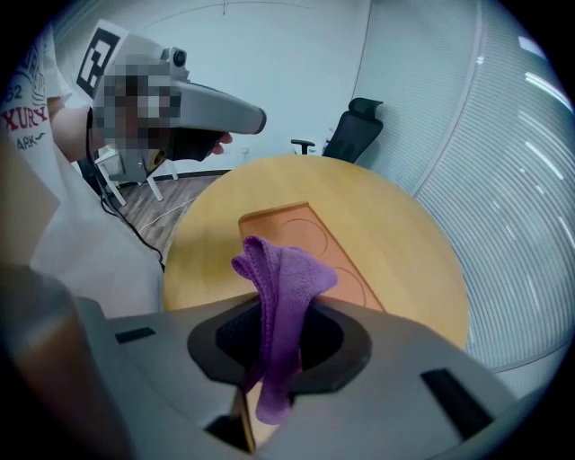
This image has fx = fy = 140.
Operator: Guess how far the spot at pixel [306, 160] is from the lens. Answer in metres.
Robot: ~0.632 m
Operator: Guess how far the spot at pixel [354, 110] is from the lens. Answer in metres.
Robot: ~0.906 m
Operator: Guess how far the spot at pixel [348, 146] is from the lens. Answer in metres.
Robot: ~1.030 m
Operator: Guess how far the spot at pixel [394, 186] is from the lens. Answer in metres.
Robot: ~0.629 m
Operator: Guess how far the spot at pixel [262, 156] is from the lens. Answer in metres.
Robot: ~1.774 m
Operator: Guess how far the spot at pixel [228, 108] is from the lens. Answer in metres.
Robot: ~0.078 m
